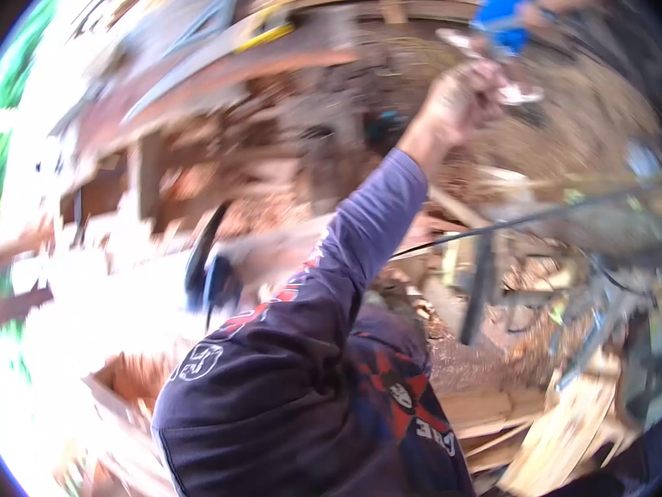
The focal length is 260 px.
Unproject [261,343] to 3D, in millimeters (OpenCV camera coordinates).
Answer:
(-54, 73, 181)

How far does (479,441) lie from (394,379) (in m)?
1.506

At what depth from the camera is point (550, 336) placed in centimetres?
131.2

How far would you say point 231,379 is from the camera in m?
0.143

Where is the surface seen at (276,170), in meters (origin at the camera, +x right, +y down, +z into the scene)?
(-0.249, -0.352, 1.102)

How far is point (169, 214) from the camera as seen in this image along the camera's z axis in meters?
1.334

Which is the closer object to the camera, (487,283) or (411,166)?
(411,166)

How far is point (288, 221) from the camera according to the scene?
141.6 centimetres

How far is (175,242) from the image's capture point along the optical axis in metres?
0.777

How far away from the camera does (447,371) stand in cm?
144.8

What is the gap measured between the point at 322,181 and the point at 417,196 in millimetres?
682

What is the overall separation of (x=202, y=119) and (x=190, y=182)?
367 millimetres

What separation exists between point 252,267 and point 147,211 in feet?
1.645

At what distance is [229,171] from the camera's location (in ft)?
3.937

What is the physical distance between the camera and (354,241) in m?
0.316

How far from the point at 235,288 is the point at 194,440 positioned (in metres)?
0.621

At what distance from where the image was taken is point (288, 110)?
1111mm

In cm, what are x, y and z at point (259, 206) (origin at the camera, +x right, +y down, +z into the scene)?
(-41.0, -23.9, 140.7)

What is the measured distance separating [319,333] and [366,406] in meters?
0.084
